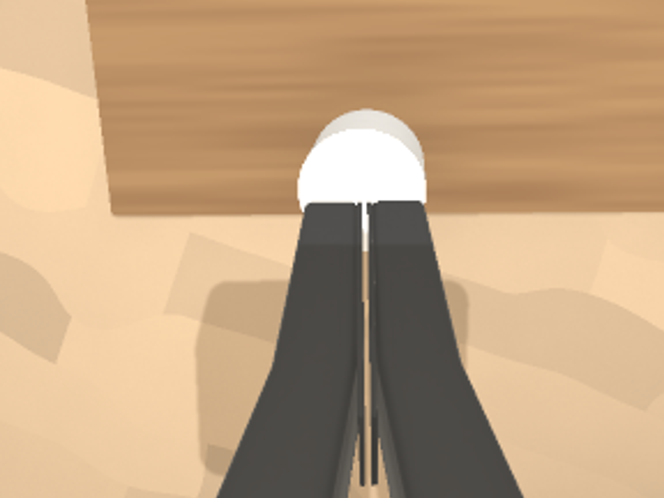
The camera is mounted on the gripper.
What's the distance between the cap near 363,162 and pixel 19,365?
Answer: Roughly 95 mm
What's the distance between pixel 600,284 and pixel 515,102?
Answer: Roughly 43 mm
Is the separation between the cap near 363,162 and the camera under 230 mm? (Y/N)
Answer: Y
